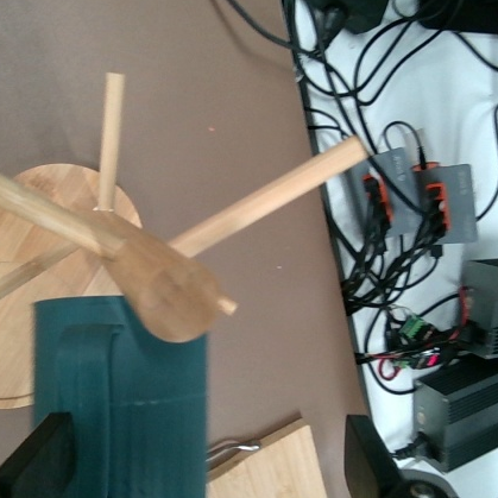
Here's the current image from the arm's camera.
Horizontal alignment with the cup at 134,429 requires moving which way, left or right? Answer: Left.
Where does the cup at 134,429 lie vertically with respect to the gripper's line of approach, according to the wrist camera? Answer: 0.010 m up.
